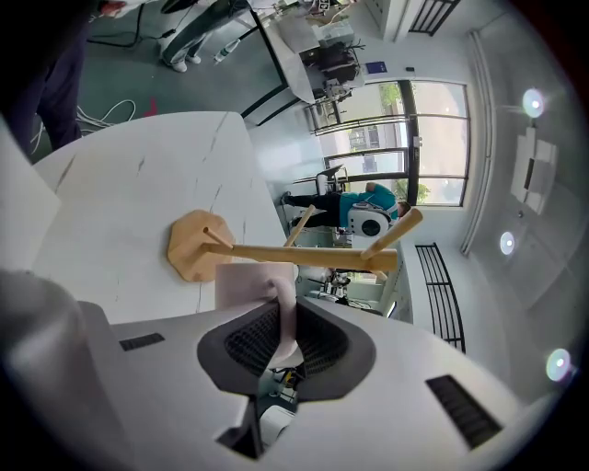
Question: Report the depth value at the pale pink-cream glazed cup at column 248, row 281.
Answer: 0.1 m

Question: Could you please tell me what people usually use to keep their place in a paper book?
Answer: A bookmark

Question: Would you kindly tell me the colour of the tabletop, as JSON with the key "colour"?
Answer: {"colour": "white"}

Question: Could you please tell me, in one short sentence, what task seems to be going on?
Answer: The gripper seems to be hanging a mug on a wooden rack, or taking it off.

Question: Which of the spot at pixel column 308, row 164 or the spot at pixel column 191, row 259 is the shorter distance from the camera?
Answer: The spot at pixel column 191, row 259

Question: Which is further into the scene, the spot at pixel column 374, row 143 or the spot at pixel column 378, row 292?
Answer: The spot at pixel column 378, row 292

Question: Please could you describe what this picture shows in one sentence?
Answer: A sideways fisheye view shows a gripper at a pale pink mug beside a wooden stand with pegs on a marble-patterned table, with people and large windows in the room behind.

